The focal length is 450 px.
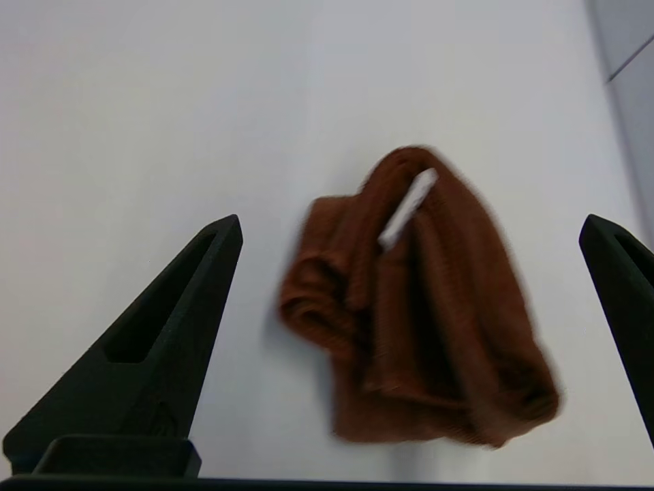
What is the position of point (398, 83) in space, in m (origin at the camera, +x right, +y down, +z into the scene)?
(0.051, -0.115, 0.312)

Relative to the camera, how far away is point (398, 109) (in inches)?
11.89

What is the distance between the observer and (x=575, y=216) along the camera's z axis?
31.2cm

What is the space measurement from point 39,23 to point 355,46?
0.184 m

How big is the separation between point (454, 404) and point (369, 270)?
0.203 feet

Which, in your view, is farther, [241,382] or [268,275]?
[268,275]

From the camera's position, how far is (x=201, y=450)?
0.187 meters

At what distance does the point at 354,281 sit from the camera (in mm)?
172

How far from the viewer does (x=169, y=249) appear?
218 mm

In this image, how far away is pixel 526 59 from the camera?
37.4cm

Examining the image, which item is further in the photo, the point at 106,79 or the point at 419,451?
the point at 106,79

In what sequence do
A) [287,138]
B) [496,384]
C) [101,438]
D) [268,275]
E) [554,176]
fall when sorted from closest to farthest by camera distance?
[101,438] < [496,384] < [268,275] < [287,138] < [554,176]

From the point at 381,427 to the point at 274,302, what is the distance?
0.257ft

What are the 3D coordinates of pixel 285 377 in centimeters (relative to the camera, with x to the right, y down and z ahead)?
(-1.9, 6.1, 20.8)

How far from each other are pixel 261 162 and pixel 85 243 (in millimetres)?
95

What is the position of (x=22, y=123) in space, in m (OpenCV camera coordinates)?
(-0.141, -0.056, 0.221)

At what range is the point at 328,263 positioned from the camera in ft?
0.573

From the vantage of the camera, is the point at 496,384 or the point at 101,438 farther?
the point at 496,384

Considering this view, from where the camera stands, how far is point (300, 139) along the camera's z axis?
0.875ft

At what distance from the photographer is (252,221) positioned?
0.237m

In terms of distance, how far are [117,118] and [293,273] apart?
133mm

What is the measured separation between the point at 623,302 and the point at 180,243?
0.187m

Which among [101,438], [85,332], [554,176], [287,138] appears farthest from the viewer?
[554,176]
